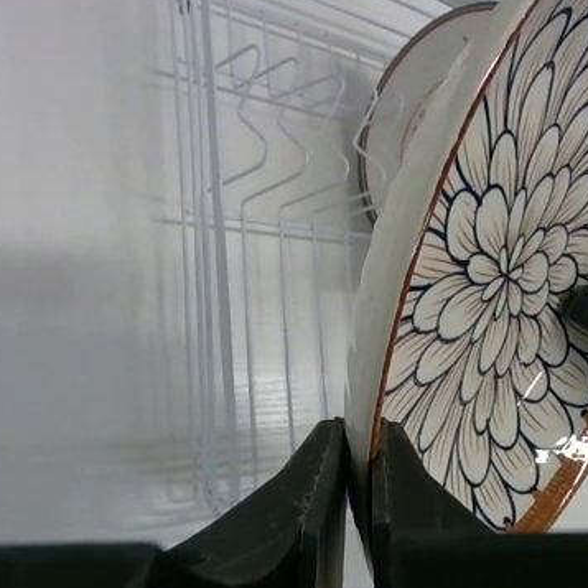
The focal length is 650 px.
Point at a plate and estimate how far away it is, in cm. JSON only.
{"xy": [414, 73], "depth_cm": 52.6}
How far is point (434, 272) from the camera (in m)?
0.176
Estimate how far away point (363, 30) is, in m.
0.591
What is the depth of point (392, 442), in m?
0.123
